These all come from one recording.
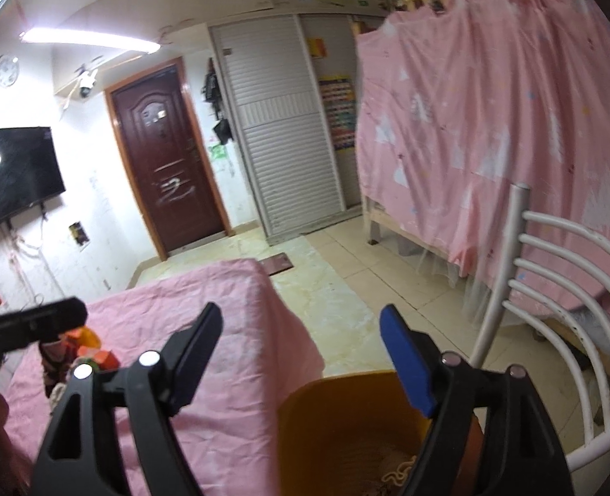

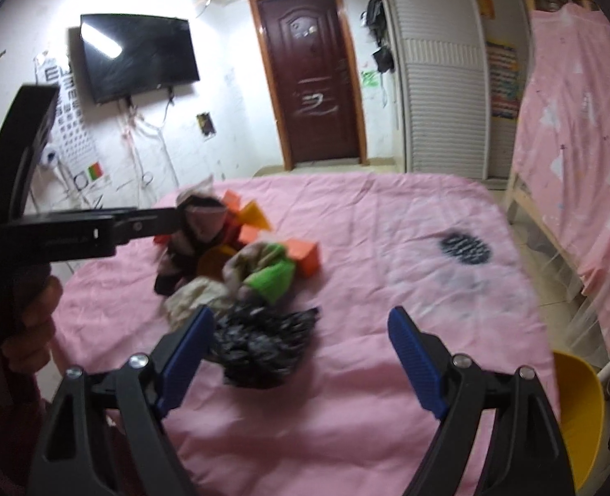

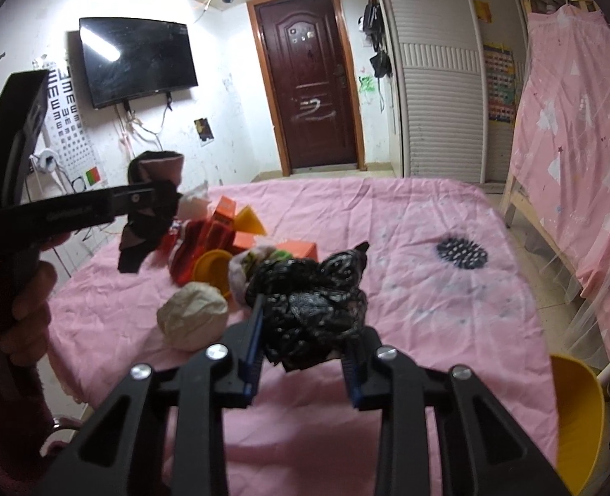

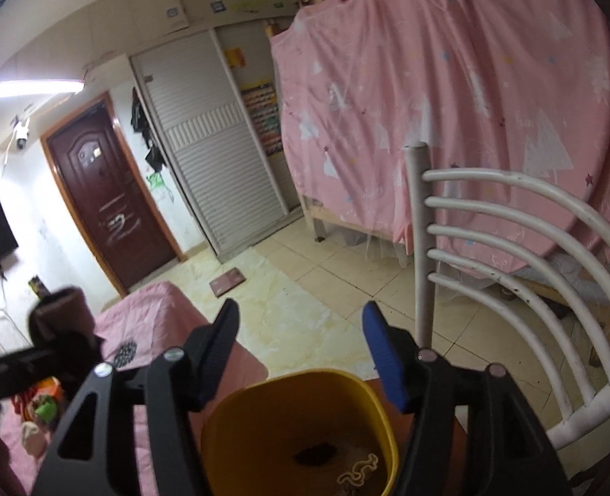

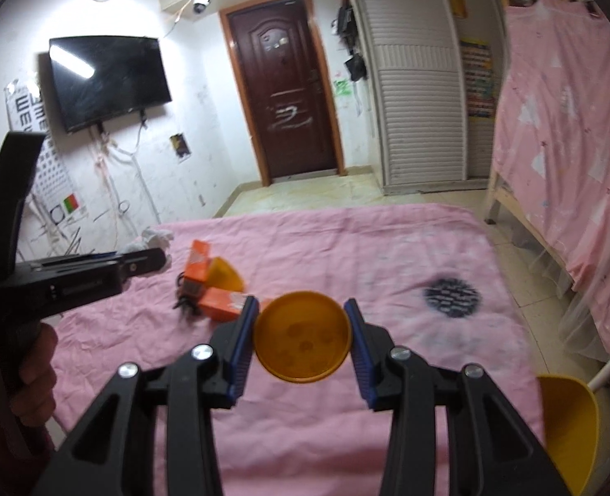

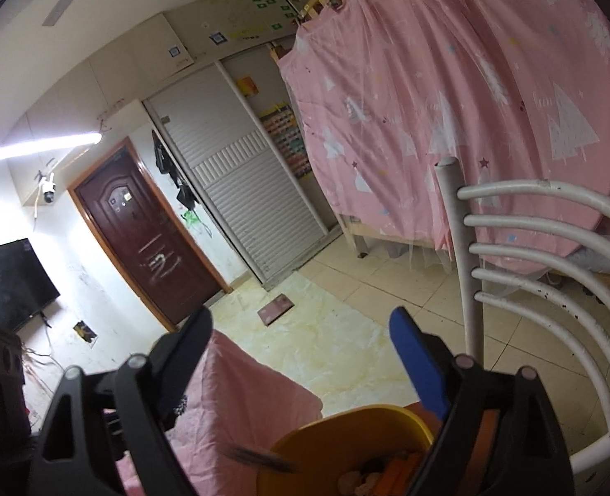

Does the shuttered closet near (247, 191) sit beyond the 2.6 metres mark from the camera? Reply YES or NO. NO.
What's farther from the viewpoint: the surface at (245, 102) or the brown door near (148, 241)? The brown door near (148, 241).
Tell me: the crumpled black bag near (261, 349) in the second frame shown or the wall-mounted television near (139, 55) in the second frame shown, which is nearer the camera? The crumpled black bag.
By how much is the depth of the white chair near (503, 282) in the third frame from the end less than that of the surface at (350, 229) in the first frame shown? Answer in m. 1.98 metres.
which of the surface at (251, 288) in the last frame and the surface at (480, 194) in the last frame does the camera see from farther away The surface at (251, 288) in the last frame.
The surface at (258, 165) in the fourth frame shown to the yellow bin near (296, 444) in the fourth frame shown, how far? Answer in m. About 2.06 metres.
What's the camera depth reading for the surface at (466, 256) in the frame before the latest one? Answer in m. About 0.23 metres.
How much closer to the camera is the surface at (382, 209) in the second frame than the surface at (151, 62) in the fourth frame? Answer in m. 1.05 metres.
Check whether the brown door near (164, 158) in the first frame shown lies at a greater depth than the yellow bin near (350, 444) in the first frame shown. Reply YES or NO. YES.
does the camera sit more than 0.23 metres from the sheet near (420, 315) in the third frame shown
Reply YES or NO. NO.
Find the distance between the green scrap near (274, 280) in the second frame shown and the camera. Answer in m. About 0.17 metres.
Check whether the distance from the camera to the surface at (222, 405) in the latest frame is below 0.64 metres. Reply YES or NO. YES.
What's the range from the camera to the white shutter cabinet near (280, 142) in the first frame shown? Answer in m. About 1.92 metres.
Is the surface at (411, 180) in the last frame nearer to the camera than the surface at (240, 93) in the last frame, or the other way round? The surface at (411, 180) in the last frame.
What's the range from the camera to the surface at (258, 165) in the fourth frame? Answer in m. About 2.08 metres.
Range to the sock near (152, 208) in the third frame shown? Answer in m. About 0.16 metres.
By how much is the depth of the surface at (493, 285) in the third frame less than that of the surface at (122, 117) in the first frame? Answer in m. 1.73 metres.
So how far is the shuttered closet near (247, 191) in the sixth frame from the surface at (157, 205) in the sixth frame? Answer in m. About 1.16 metres.
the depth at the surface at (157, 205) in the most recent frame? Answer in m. About 2.37 metres.
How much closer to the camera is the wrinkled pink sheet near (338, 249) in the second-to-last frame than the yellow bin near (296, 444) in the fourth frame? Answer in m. 0.08 metres.
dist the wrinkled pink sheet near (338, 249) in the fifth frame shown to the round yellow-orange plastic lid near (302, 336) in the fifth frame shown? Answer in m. About 0.18 metres.
